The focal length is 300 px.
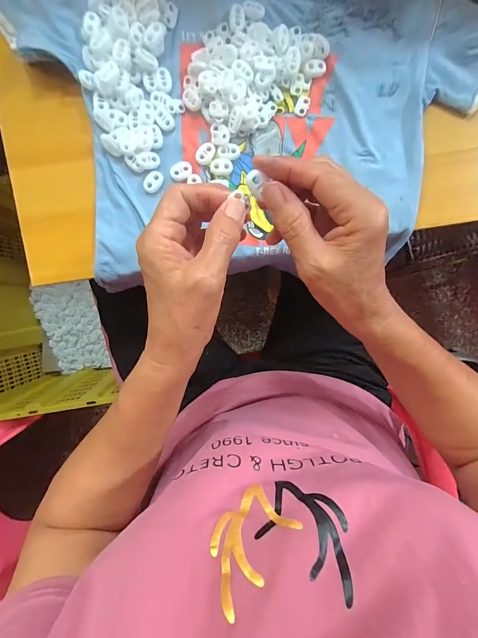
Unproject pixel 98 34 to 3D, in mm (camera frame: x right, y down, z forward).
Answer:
(-133, -268, 287)

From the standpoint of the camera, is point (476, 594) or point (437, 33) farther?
point (437, 33)

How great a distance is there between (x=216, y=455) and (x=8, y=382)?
68.6 cm

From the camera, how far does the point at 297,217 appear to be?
204 millimetres

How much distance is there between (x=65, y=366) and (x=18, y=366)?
12.0 cm

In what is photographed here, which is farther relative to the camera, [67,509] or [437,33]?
[437,33]

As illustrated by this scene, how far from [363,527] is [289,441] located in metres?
0.090

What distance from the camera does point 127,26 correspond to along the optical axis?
0.287m

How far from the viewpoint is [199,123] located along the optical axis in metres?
0.309

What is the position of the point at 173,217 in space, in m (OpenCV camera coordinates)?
(-0.045, -0.069, 0.208)

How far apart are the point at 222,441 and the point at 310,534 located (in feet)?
0.335

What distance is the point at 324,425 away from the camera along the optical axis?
31.2 centimetres

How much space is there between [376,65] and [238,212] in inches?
9.71

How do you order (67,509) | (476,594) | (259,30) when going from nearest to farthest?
(476,594) < (67,509) < (259,30)

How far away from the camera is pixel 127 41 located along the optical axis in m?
0.287

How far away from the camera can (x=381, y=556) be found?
163 mm

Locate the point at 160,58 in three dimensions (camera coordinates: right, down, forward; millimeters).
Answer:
(-78, -259, 302)

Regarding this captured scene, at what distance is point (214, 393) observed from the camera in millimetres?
402

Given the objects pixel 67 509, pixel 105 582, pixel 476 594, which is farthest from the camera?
pixel 67 509

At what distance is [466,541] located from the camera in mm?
159

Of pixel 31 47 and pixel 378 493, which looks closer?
pixel 378 493

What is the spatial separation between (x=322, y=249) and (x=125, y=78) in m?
0.266

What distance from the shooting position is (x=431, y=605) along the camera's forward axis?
0.142 m
